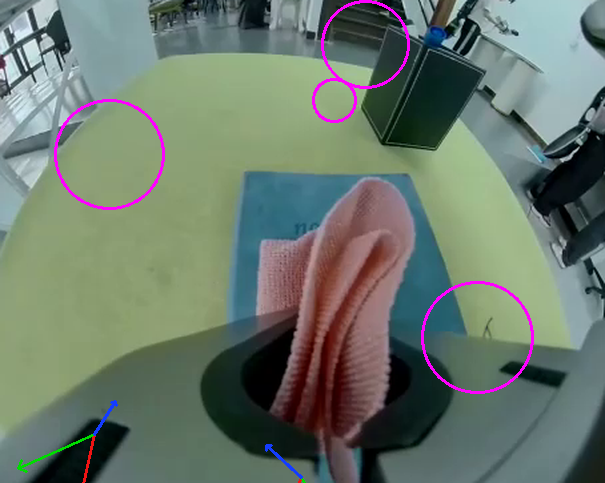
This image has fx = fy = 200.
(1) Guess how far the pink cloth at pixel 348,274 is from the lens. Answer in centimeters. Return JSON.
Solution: {"estimate_cm": 9.7}
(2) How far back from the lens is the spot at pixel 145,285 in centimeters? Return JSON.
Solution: {"estimate_cm": 11.8}
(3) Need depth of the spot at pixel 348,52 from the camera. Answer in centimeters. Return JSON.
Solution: {"estimate_cm": 146.7}
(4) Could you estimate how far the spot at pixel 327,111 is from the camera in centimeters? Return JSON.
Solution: {"estimate_cm": 21.8}
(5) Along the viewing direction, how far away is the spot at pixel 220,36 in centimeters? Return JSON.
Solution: {"estimate_cm": 147.6}
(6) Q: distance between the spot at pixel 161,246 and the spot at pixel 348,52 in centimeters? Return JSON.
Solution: {"estimate_cm": 239.5}
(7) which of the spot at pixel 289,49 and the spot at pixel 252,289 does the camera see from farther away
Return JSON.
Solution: {"estimate": "spot at pixel 289,49"}
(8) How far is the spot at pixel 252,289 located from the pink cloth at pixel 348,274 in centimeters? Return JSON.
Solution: {"estimate_cm": 5.5}
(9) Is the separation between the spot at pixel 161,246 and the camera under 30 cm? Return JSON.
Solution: {"estimate": true}
